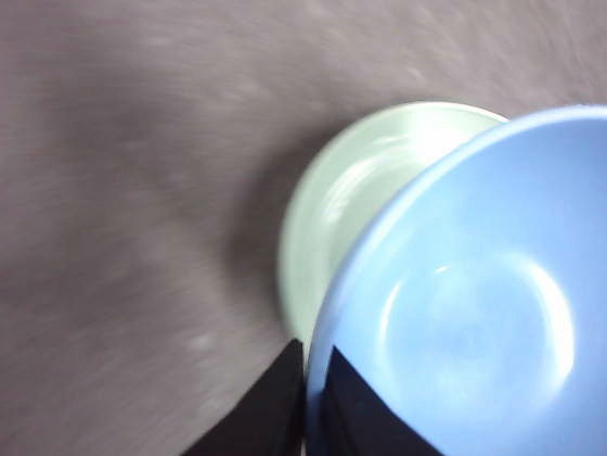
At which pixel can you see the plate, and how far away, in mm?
(336, 214), 280 mm

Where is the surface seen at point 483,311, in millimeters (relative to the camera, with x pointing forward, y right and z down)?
(164, 60, 28)

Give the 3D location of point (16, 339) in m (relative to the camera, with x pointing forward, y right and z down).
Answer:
(0.237, -0.136, 0.053)

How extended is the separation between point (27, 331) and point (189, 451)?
0.20 meters

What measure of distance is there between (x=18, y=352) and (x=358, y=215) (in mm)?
187

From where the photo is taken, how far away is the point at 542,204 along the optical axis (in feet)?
0.48

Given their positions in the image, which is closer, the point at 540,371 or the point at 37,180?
the point at 540,371

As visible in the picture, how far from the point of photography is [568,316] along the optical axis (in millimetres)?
165

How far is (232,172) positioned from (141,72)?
0.254 ft

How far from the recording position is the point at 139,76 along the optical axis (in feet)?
0.94

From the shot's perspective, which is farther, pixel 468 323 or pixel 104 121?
pixel 104 121

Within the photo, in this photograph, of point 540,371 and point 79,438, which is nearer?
point 540,371

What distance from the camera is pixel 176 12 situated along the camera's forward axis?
302mm

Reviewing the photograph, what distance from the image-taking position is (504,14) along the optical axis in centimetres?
35.8

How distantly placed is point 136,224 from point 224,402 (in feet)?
0.34

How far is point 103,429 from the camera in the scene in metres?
0.23

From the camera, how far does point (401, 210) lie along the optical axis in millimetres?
111

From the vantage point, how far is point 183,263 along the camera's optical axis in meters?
0.26
